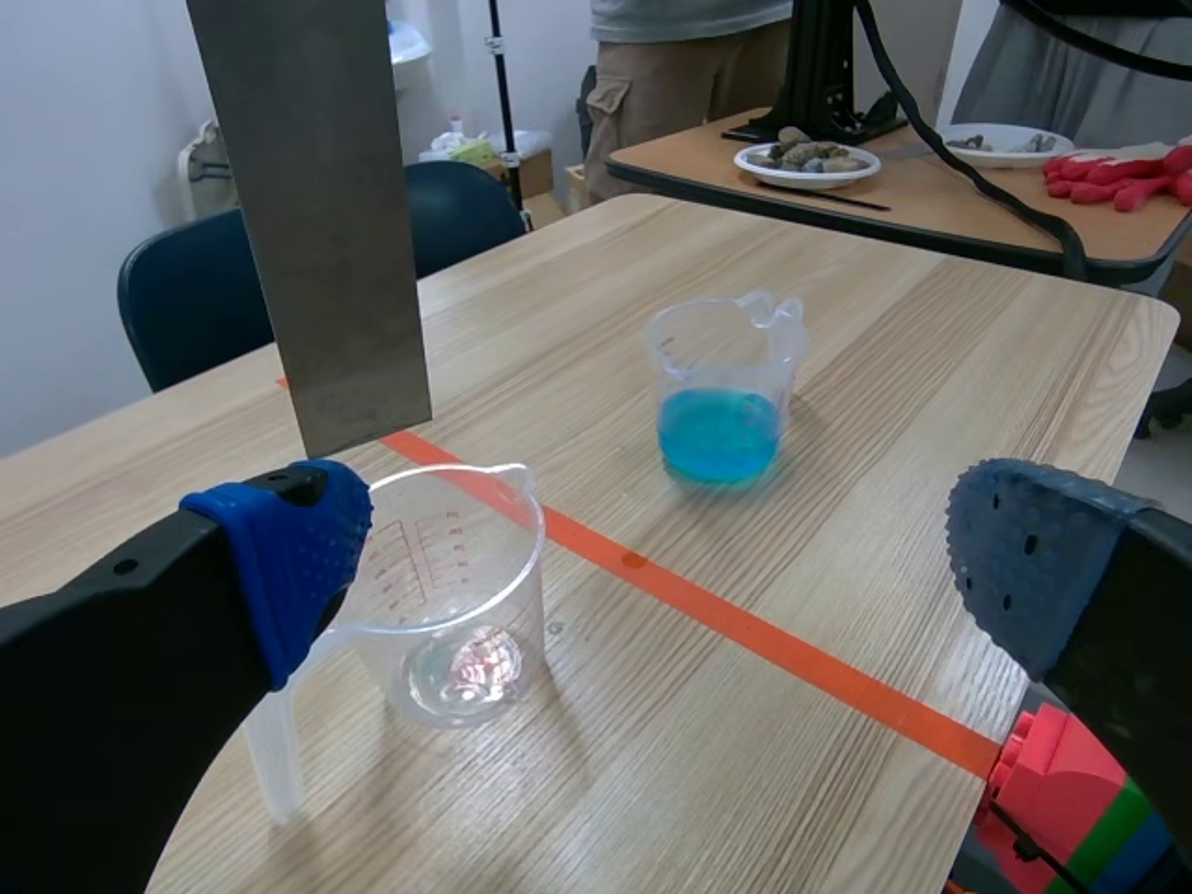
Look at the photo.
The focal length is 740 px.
the blue liquid measured width - 7.1 cm.
